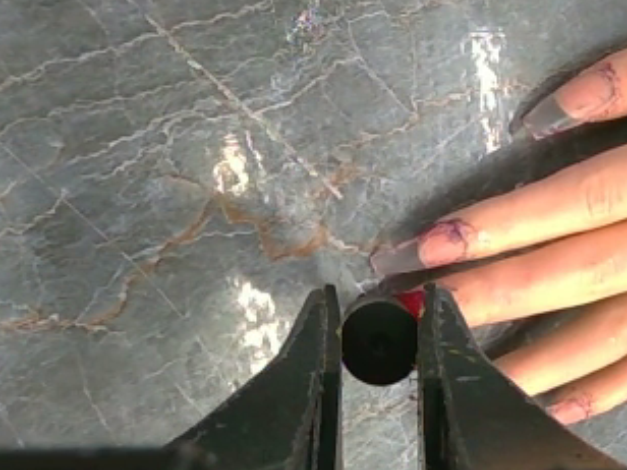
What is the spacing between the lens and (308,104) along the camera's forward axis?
18.4 centimetres

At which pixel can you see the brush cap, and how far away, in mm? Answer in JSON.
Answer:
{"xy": [379, 344], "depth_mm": 154}

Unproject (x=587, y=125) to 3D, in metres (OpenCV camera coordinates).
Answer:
(0.076, -0.031, 0.215)

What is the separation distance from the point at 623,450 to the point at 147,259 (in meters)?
0.161

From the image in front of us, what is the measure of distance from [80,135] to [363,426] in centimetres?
9.9

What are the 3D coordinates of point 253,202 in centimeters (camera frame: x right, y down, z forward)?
(-1.3, -0.7, 18.3)

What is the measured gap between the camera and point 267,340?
19.1 centimetres

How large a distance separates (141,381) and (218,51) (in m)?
0.074

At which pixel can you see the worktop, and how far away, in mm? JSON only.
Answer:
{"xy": [41, 25], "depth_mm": 161}

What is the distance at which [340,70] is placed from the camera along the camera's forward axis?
18.5 centimetres

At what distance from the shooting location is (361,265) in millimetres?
197

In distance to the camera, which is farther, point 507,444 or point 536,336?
point 536,336

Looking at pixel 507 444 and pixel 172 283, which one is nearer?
pixel 507 444

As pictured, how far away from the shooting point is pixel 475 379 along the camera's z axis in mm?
101

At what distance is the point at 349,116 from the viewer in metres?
0.188

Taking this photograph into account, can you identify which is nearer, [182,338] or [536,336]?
[182,338]

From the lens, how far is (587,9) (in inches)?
8.17

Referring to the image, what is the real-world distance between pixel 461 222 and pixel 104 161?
83 millimetres

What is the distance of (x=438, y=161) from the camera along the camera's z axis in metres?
0.199
